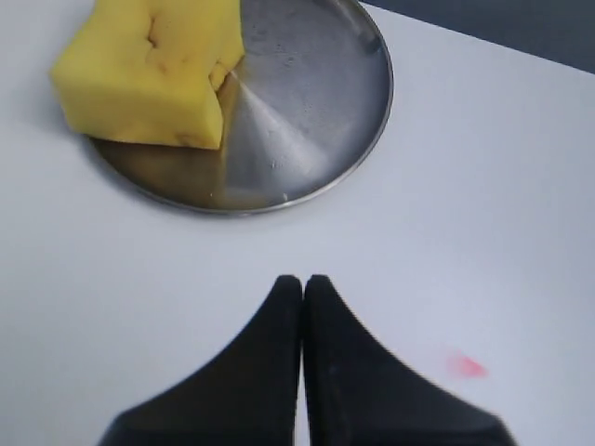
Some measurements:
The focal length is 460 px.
- est. distance the surface at (x=416, y=286) to the sponge located at (x=150, y=70): 245 millimetres
- depth to the sponge located at (x=150, y=70): 316 millimetres
- the surface at (x=403, y=263) depth value: 348 millimetres
- the surface at (x=574, y=315) distance to camera: 342 millimetres
- the surface at (x=587, y=137) distance from the surface at (x=193, y=348): 373 millimetres
- the surface at (x=120, y=61) ↔ the surface at (x=574, y=315) distance: 372 millimetres
- the surface at (x=43, y=300) distance from lens: 318 millimetres
